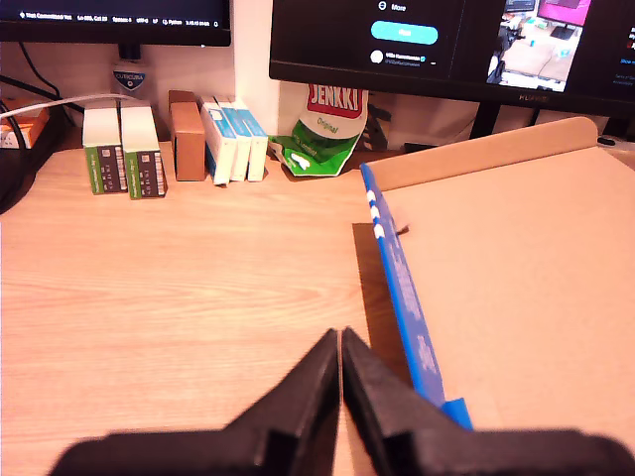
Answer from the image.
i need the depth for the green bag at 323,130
Approx. 22.0 inches.
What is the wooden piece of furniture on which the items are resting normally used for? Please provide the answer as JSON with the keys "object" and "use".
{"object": "desk", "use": "providing a flat surface for working and holding items"}
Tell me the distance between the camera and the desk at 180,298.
Approx. 12.7 inches.
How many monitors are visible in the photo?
There are two monitors visible in the photo.
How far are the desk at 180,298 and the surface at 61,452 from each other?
Approx. 4.8 inches.
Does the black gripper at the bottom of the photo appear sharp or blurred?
The black gripper appears blurred.
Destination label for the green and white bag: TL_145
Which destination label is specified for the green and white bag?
The specified destination label is TL_145.
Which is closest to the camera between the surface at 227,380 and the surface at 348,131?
The surface at 227,380.
